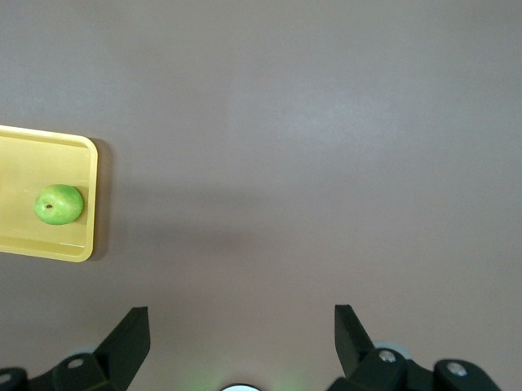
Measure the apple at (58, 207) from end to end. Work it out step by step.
Real size ≈ 7.8 cm
Opposite edges: (58, 184), (58, 224)
Size in the image = 224 - 184 = 40 px
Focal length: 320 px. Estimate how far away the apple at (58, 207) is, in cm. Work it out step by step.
Distance from the camera = focal length · real size / size in the image = 320 · 7.8 / 40 = 62.4 cm
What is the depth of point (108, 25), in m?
0.611
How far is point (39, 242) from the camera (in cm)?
67.9
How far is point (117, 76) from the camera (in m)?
0.625
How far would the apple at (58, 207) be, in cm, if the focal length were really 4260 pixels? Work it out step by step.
Distance from the camera = focal length · real size / size in the image = 4260 · 7.8 / 40 = 830.7 cm
